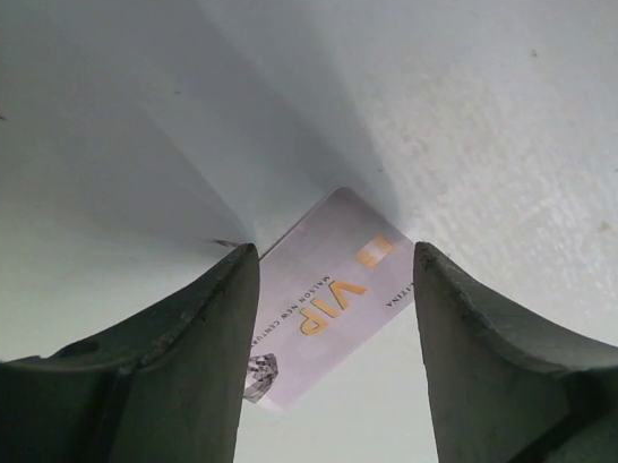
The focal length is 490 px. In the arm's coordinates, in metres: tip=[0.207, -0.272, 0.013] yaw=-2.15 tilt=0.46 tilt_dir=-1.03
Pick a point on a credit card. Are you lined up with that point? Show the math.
Credit card: at (341, 286)
Where the gripper would land: (330, 239)
Offset right in the image ≈ 0.003 m
Offset up in the image ≈ -0.019 m
Image right, in the arm's axes = (cos(yaw), sin(yaw)) = (cos(-2.15), sin(-2.15)) = (-0.547, -0.837)
Image up, in the arm's axes = (-sin(yaw), cos(yaw)) = (0.837, -0.547)
Move = offset right × image right + offset up × image up = 0.003 × (-0.547, -0.837) + (-0.019) × (0.837, -0.547) = (-0.018, 0.008) m
Target = tip + move = (0.207, -0.272) + (-0.018, 0.008) = (0.189, -0.264) m
Length of the move = √((-0.018)² + 0.008²) = 0.01970 m
Lined up (within 0.02 m)? 0.01970 < 0.02, so yes
